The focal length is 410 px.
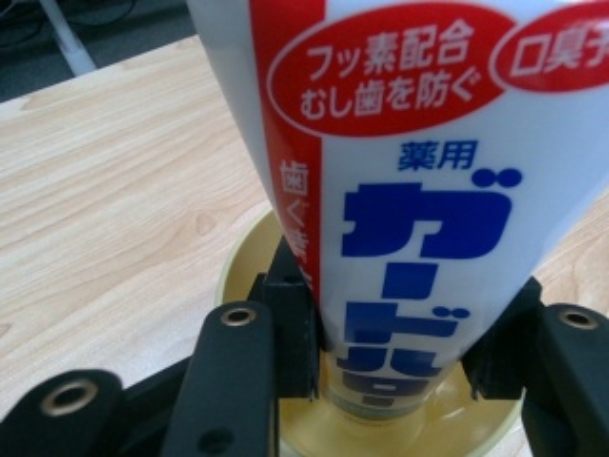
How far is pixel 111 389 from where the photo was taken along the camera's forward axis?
0.198 feet

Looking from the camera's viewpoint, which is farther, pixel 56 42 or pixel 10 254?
pixel 56 42

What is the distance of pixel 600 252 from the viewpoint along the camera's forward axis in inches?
8.92

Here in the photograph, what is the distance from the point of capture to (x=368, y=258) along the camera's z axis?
0.060m

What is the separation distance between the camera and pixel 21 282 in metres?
0.229

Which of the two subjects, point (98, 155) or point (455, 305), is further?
point (98, 155)

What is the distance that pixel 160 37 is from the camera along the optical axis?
1435mm

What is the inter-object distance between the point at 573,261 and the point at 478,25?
238 millimetres

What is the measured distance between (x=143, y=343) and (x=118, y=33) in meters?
1.530

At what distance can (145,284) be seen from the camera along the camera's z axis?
22.6 centimetres

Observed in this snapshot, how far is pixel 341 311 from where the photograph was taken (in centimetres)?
7.2

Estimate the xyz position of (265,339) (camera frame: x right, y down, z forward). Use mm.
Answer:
(-6, 18, 67)

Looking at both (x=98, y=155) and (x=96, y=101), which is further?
(x=96, y=101)

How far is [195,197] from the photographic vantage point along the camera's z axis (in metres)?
0.259

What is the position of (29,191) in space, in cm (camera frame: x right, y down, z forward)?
(-16.5, -2.2, 26.4)

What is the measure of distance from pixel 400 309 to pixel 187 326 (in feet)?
0.542

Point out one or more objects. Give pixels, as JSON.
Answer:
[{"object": "cup", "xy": [244, 256]}]

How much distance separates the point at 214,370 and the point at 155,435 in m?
0.014
